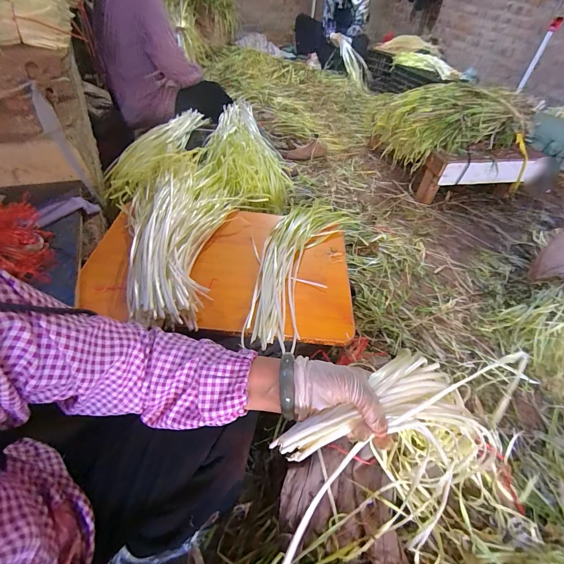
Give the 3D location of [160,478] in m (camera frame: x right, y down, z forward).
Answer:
(-0.210, 0.339, 0.541)

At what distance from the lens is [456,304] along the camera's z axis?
3.761 feet

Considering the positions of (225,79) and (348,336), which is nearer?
(348,336)

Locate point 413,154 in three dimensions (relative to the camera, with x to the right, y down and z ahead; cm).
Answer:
(61.6, -59.5, 146.2)

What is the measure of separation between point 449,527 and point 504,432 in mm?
408

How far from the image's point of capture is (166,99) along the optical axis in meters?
1.437

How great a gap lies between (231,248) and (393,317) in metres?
0.616

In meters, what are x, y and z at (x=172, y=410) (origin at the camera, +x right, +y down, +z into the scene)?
(-0.127, 0.149, 0.362)

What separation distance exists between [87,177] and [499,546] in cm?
123.2

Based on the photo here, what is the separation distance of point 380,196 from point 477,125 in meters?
0.492

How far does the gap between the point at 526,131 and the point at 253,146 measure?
1.375 metres

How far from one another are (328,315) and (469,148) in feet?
4.147

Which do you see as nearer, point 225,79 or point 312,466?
point 312,466

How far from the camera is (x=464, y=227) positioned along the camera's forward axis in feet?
4.773

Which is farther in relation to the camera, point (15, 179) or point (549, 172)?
point (549, 172)

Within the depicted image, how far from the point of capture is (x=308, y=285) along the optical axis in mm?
717

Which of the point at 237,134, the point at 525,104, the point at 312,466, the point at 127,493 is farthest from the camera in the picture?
the point at 525,104

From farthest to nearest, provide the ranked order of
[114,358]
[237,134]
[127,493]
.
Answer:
1. [237,134]
2. [127,493]
3. [114,358]

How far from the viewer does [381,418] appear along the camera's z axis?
1.048 feet

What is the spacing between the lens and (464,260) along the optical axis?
1300 mm

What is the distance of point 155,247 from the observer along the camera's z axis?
66.2 cm

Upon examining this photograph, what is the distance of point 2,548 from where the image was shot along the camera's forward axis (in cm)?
23.3

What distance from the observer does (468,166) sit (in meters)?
1.410
